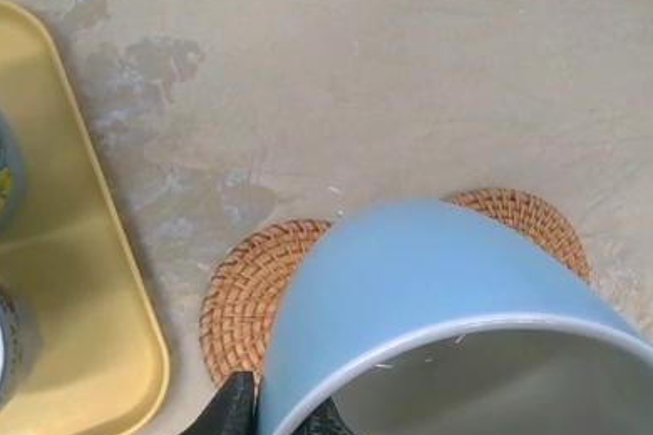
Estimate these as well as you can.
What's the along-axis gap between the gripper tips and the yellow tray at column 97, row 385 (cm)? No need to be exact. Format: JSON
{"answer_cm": 9}
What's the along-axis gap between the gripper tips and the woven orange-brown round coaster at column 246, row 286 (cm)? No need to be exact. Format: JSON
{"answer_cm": 13}
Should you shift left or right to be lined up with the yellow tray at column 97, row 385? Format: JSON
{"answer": "left"}
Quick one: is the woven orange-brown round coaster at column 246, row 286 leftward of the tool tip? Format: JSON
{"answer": true}
